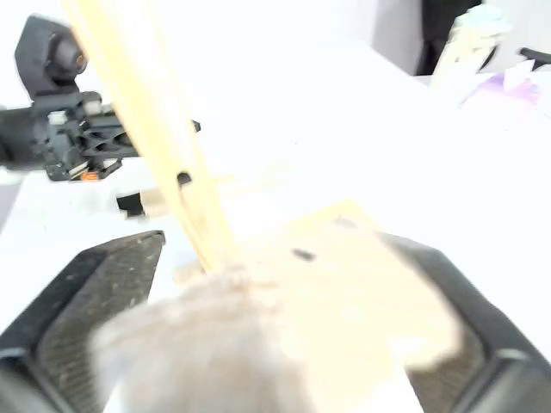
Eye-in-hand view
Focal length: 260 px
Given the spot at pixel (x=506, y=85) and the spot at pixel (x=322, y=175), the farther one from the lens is the spot at pixel (x=506, y=85).
